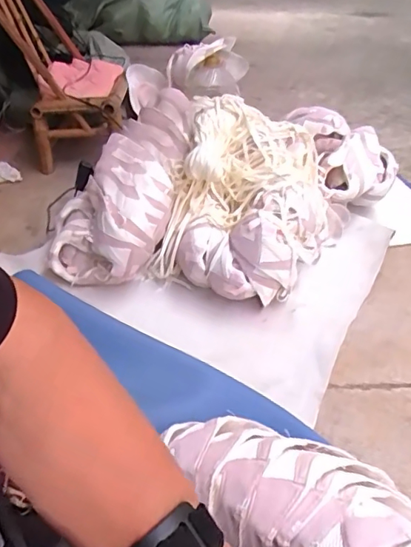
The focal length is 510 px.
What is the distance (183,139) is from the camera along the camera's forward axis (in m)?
1.135

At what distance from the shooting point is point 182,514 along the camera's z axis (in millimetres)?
263

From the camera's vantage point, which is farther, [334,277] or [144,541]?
[334,277]

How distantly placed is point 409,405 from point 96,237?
67.7 cm

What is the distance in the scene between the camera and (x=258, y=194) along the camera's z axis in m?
1.116

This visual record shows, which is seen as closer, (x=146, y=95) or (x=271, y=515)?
(x=271, y=515)

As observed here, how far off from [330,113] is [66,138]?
2.633 ft

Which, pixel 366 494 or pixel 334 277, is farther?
pixel 334 277

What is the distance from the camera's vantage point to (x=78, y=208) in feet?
3.855

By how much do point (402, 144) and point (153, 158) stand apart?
40.87 inches

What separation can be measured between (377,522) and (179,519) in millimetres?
295

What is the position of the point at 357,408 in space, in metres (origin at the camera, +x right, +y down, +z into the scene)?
(0.262, 0.232, 0.912)

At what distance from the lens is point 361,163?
51.68 inches

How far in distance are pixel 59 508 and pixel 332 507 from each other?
0.321 m

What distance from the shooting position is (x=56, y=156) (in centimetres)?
158.9

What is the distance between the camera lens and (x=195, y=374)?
92.2cm

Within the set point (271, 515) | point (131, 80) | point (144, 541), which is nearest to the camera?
point (144, 541)

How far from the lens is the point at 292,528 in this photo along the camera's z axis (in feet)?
1.596

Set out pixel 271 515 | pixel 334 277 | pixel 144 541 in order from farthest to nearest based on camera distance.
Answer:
pixel 334 277, pixel 271 515, pixel 144 541

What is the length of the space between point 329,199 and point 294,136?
0.195 metres

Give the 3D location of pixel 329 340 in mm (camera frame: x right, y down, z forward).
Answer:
(246, 131, 1035)

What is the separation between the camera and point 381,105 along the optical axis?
220.6 centimetres

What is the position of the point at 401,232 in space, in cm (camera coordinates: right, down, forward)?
(51.4, -11.1, 135.5)
